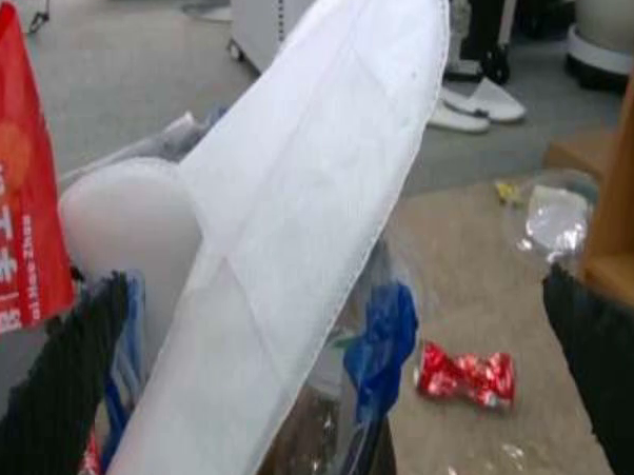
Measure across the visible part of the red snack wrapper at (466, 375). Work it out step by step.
True span ≈ 12.5 cm
Endpoints: (418, 368), (514, 383)
Span in the image = √((514 − 418)² + (383 − 368)²) = 97 px
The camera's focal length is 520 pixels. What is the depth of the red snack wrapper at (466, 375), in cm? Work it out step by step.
Distance = focal length × true span ÷ span in the image = 520 × 12.5 ÷ 97 = 67.0 cm
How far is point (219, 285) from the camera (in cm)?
22.0
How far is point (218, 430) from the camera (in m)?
0.199
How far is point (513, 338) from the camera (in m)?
0.806
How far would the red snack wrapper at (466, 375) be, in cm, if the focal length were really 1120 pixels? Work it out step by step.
Distance = focal length × true span ÷ span in the image = 1120 × 12.5 ÷ 97 = 144.3 cm
